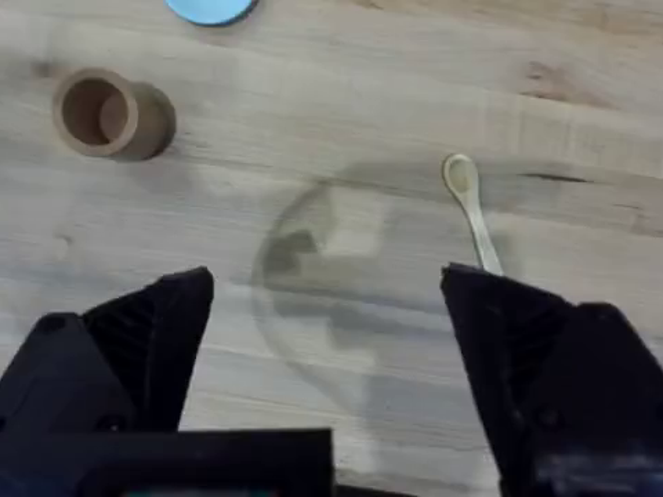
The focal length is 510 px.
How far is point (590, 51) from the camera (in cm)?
38.6
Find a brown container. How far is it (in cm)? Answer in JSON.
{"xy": [102, 113], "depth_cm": 39.4}
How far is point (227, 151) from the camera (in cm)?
39.2
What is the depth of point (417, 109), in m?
0.39
